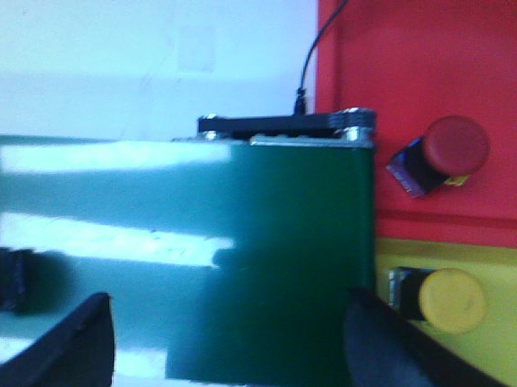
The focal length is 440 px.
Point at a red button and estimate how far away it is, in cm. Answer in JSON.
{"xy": [456, 142], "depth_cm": 26.6}
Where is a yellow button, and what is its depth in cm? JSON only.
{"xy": [452, 297], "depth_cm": 25.4}
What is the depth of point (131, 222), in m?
0.273
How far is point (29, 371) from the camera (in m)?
0.077
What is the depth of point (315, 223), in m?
0.269
